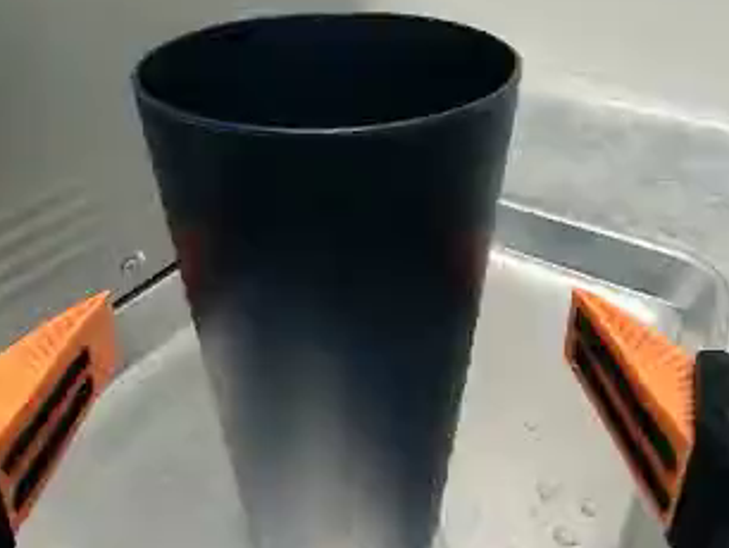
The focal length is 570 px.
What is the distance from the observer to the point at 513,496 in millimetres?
233

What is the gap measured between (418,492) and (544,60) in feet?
0.911

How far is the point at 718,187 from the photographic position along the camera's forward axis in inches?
12.28

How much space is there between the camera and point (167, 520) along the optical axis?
223 millimetres

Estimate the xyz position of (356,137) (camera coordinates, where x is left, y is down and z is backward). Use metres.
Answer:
(0.001, -0.023, -0.093)

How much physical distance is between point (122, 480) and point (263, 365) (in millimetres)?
137

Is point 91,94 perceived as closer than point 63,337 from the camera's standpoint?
No

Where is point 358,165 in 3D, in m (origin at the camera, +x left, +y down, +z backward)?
(0.001, -0.019, -0.097)

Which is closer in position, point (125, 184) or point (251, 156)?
point (251, 156)

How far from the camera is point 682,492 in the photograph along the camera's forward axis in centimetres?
12.5

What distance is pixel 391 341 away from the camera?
0.128m

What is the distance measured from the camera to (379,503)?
169mm

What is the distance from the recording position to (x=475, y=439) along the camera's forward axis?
0.831 feet

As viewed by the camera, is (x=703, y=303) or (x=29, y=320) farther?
(x=703, y=303)

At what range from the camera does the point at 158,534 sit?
0.219 meters

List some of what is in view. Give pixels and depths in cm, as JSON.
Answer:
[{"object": "metal tray", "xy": [653, 275], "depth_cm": 31.6}]

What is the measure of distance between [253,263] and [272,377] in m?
0.033

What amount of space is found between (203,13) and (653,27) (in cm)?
24.6
